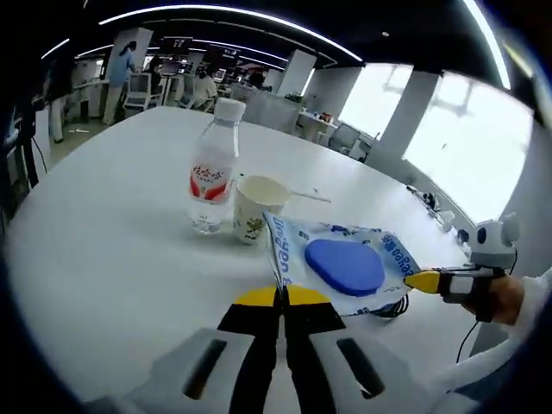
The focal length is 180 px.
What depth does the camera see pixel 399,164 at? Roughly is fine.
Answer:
2.30 metres from the camera.
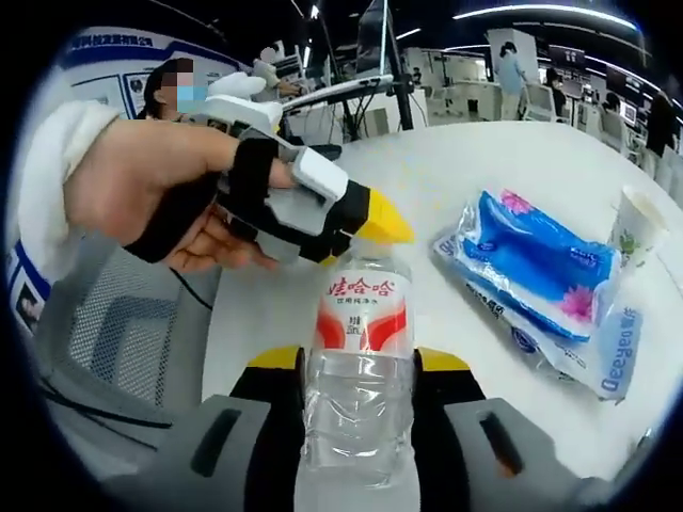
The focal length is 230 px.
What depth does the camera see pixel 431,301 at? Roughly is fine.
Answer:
0.16 metres from the camera.
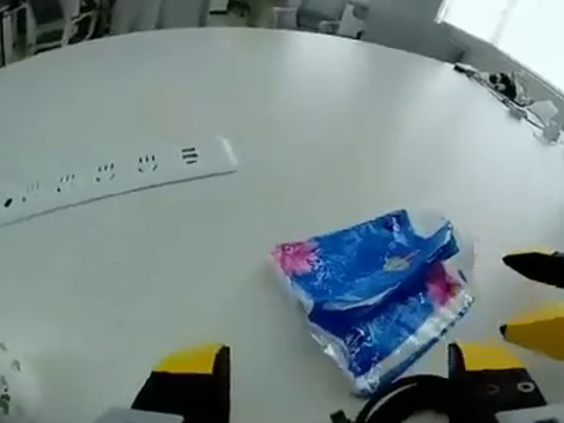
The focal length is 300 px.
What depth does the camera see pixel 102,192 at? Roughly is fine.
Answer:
0.22 metres from the camera.
